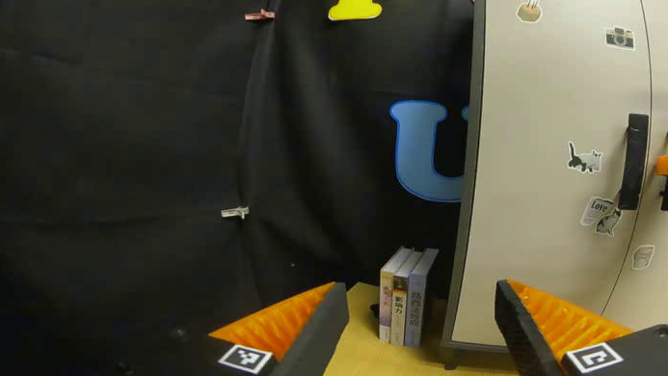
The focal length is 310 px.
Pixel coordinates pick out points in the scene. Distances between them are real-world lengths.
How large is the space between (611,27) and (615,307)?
0.52 meters

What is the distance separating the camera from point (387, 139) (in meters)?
0.88

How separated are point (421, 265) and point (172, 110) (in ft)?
2.38

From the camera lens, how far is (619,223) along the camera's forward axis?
11.78 inches

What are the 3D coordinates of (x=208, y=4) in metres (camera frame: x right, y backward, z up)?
(-0.397, -0.671, 0.537)

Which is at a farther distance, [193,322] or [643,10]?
[193,322]

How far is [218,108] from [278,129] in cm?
21.1

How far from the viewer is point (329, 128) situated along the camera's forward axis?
2.969ft

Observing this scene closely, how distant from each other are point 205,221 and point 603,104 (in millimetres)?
951

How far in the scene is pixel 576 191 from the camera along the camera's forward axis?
1.071 ft

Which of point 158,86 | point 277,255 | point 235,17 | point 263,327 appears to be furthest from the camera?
point 277,255

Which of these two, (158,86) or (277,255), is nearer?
(158,86)

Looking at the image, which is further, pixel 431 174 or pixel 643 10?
pixel 431 174

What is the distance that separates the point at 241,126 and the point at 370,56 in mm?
462

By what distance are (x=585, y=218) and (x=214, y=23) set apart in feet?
3.24

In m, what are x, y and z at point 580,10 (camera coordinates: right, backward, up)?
(0.334, -0.258, 0.282)

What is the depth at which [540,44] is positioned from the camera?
1.007ft

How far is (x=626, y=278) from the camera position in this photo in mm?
301

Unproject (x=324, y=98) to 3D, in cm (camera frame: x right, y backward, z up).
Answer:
(-3.7, -89.1, 29.8)

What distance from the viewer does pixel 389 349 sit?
0.68m

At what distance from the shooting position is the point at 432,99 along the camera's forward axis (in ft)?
2.60

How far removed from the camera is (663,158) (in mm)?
224

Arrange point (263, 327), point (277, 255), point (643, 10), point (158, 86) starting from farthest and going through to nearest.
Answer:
point (277, 255), point (158, 86), point (643, 10), point (263, 327)
